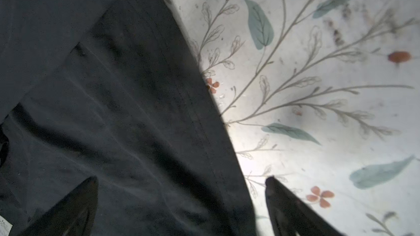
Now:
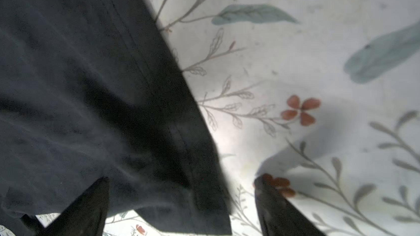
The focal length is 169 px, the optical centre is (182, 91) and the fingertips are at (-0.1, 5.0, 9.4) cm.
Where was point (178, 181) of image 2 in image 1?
out of view
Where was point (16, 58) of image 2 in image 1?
[88, 110]
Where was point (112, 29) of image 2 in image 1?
[186, 116]
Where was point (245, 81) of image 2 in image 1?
[282, 170]
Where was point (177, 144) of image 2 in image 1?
[226, 206]
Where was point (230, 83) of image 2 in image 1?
[270, 169]
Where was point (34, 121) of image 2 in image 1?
[94, 162]
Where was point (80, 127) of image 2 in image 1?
[137, 173]
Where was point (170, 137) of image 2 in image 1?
[222, 200]
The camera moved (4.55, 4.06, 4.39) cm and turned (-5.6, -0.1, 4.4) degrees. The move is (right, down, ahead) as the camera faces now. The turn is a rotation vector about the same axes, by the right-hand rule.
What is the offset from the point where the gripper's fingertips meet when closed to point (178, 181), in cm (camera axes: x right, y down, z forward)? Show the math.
In image 1: out of view, so can't triangulate
Depth by eye ≈ 10.7 cm
Right of the camera ≈ -0.2 cm
Down from the camera ≈ 5.4 cm
Offset = (right, down, depth) − fingertips = (-0.2, 5.4, 10.7) − (-0.1, 5.0, 9.4) = (-0.1, 0.4, 1.3) cm
Between the fingers? maybe
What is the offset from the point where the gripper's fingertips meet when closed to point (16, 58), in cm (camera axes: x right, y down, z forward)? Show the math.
In image 1: (88, 110)
Lens distortion: small
With the camera's turn undone = (88, 110) rotated by (5.6, 0.1, -4.4) degrees = (90, 100)
Disparity in x = 90 − 16 = 74 px
Pixels from centre = 90 − 182 = -92 px
Depth = (focal length × move right − pixels from centre × move ahead) ÷ disparity = (169 × 4.55 − (-92) × 4.39) ÷ 74 = (768.95 − (-403.88)) ÷ 74 = 1172.83 ÷ 74 = 15.8 cm
Right of the camera ≈ -15.4 cm
Down from the camera ≈ -2.9 cm
Offset = (right, down, depth) − fingertips = (-15.4, -2.9, 15.8) − (-0.1, 5.0, 9.4) = (-15.3, -7.9, 6.4) cm
Between the fingers? no
